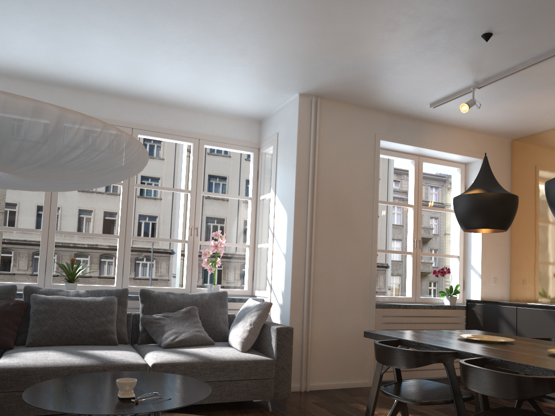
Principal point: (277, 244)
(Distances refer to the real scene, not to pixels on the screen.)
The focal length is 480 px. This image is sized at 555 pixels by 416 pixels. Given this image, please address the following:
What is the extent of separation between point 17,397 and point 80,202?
57420 mm

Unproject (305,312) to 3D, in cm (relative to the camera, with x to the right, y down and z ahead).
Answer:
(26, 63, 444)

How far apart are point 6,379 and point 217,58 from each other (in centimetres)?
279

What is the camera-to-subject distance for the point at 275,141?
498 cm

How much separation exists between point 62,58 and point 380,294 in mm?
49646

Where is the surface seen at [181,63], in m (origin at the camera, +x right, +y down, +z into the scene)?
(-0.81, -1.51, 4.02)

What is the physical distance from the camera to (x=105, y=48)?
380 centimetres

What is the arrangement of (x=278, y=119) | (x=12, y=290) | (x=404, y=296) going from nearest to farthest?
(x=12, y=290), (x=278, y=119), (x=404, y=296)

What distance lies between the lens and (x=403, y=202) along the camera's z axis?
5867cm

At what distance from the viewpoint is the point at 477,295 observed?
543 cm

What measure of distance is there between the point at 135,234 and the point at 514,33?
56238mm

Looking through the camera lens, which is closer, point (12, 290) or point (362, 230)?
point (12, 290)

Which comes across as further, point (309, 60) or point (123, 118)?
point (123, 118)

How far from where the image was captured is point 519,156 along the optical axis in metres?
5.61

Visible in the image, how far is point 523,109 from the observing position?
472 centimetres

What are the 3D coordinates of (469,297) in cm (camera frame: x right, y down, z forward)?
(222, 61, 554)

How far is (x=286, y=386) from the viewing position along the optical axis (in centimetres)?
375

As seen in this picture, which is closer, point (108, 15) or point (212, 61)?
point (108, 15)

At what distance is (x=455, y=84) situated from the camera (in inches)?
165

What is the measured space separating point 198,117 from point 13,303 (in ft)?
8.54

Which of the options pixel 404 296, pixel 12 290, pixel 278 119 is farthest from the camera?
pixel 404 296

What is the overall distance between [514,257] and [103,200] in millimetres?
56067

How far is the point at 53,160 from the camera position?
1.99m
